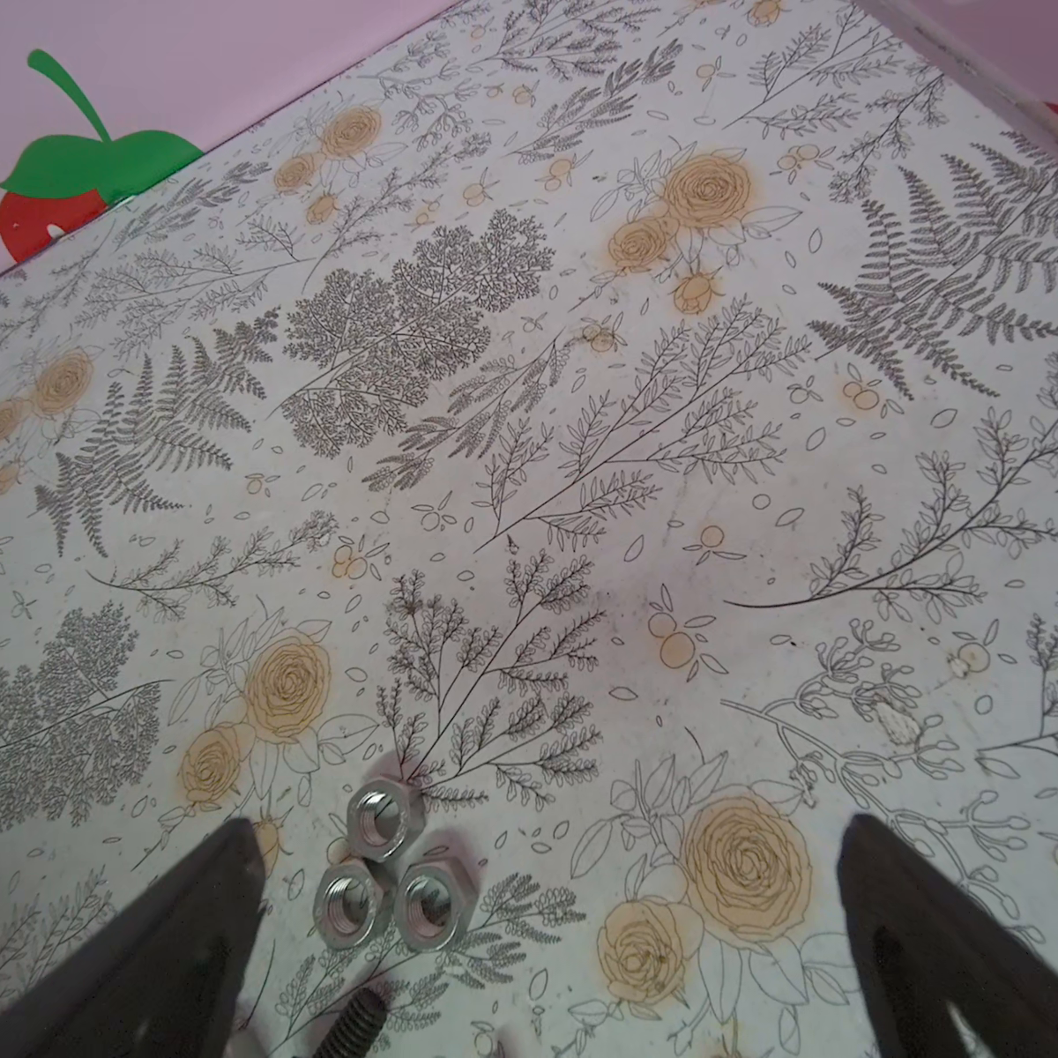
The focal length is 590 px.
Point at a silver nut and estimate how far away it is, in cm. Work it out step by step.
Position in the image: (434, 894)
Edge pixels: (394, 914), (477, 893)
Size in the image = sqrt((477 - 394)**2 + (914 - 893)**2) = 86 px
True size ~ 2.8 cm
Depth = focal length * true size / size in the image = 590 * 2.8 / 86 = 19.2 cm
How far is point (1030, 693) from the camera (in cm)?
18.8
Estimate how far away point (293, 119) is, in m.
0.38
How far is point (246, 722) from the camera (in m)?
0.24
